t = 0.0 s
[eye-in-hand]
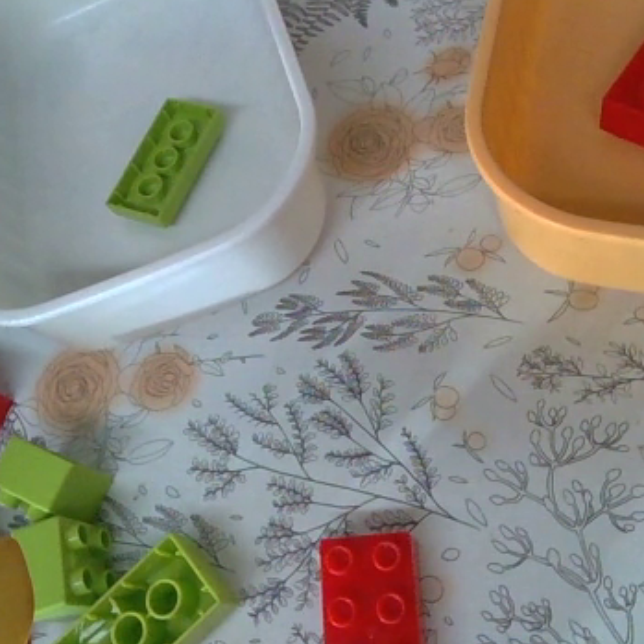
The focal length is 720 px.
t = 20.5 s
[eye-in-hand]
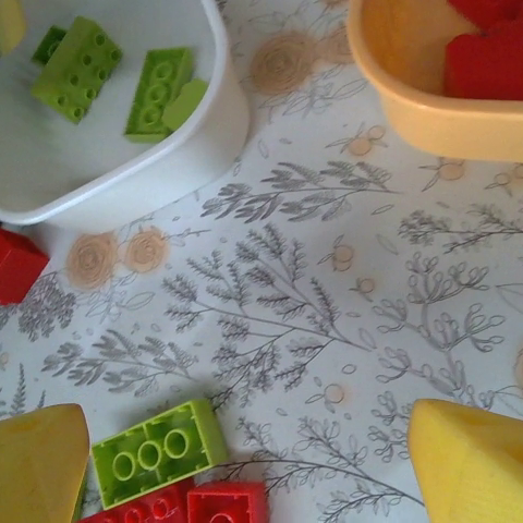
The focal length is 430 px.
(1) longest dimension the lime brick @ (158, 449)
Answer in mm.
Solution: 67
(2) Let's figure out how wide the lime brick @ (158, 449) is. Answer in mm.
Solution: 32
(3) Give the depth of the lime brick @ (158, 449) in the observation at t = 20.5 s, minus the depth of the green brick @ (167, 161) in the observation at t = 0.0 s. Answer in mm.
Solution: -140
